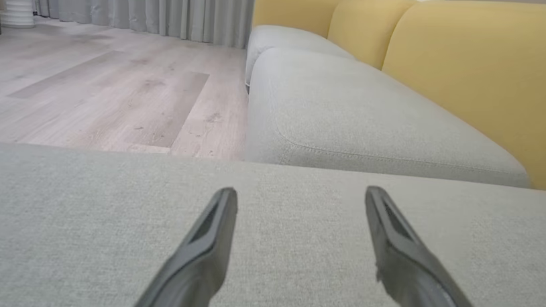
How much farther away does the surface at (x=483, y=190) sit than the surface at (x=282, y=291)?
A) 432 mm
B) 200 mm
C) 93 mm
B
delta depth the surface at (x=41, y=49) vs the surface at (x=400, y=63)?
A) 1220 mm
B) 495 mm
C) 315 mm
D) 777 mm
D
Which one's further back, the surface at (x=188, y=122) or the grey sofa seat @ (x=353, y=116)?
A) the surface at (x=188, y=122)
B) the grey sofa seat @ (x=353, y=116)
A
